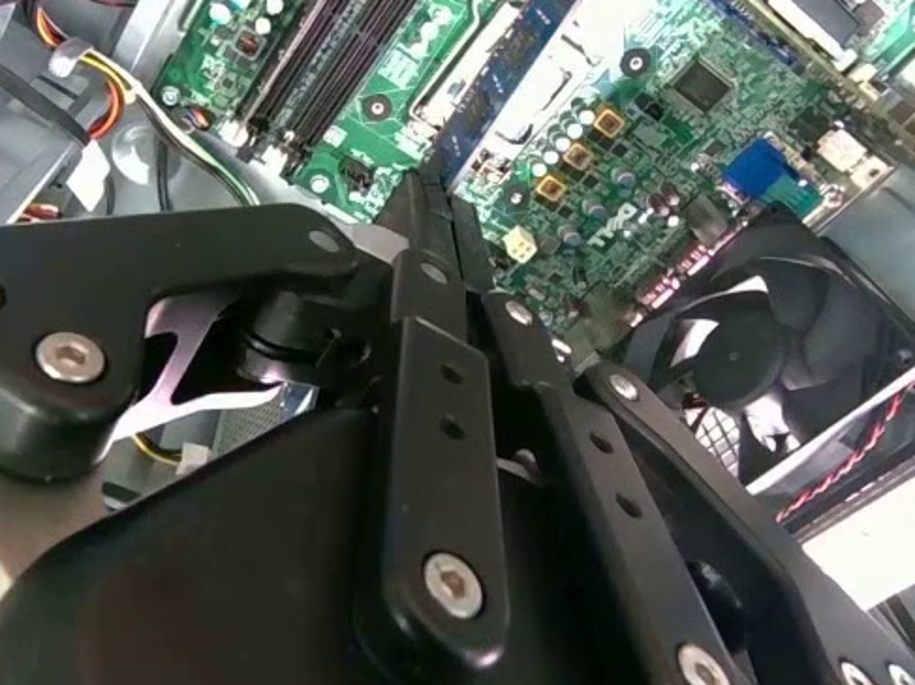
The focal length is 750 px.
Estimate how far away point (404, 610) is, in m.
0.062
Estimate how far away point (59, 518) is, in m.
0.072
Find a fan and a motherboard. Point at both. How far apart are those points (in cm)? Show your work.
Fan: at (775, 338), depth ~ 25.1 cm
Motherboard: at (635, 30), depth ~ 29.3 cm
Offset in the image plane ~ 12.2 cm
Depth offset = 29.3 - 25.1 = 4.2 cm
Distance = sqrt(offset in the image plane**2 + depth offset**2) = sqrt(12.2**2 + 4.2**2) = 12.9 cm
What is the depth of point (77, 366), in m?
0.075
